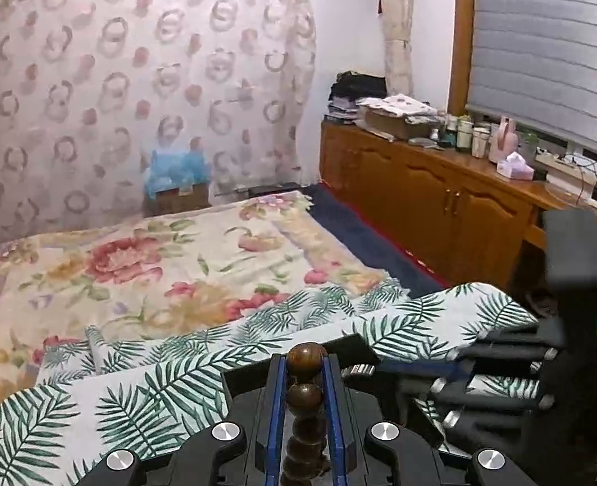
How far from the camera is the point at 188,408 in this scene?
0.279 m

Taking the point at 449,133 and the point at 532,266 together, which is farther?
the point at 449,133

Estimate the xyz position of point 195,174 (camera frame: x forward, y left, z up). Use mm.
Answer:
(1929, 595, 405)

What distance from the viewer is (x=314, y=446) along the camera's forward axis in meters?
0.116

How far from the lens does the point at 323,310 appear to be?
2.415 ft

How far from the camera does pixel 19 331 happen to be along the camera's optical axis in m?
0.663

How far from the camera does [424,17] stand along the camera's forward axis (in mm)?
1739

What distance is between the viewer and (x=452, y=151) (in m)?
1.620

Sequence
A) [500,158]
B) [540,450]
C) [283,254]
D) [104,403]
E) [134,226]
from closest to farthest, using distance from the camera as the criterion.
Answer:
[540,450], [104,403], [283,254], [134,226], [500,158]

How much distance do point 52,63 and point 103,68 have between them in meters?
0.312

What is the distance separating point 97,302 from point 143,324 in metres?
0.195

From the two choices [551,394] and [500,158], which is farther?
[500,158]

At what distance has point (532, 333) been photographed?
0.179m

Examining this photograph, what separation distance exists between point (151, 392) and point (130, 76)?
1.878 m

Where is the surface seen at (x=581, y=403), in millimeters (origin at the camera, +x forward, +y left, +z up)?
(92, -113, -60)

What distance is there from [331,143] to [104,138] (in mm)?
1414

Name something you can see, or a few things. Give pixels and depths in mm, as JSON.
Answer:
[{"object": "wooden cabinet", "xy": [424, 193], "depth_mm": 1599}]

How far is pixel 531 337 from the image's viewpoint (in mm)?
172
